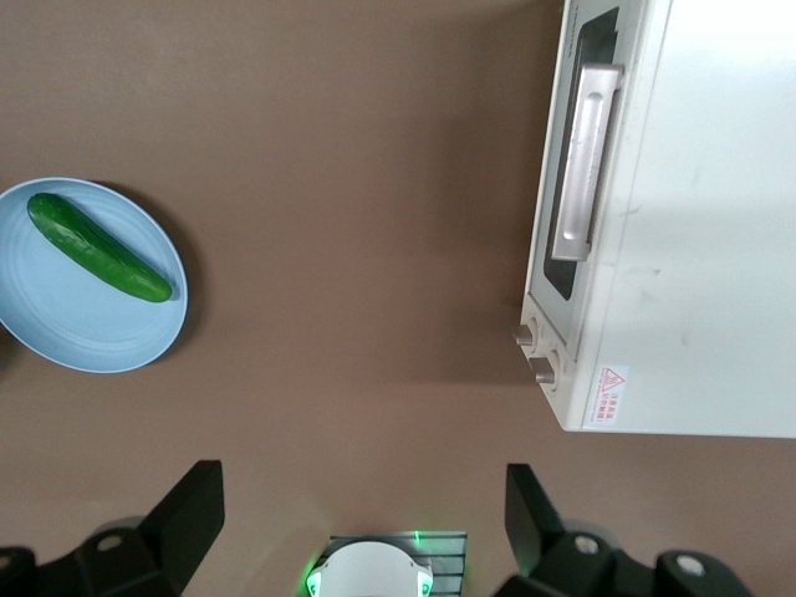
Q: displacement to the silver bar handle located at (x=598, y=81), fingertip origin, gripper axes
No need to be exact. Reply in plain English.
A: 14 centimeters right, 18 centimeters up and 18 centimeters forward to reach the silver bar handle located at (x=598, y=81).
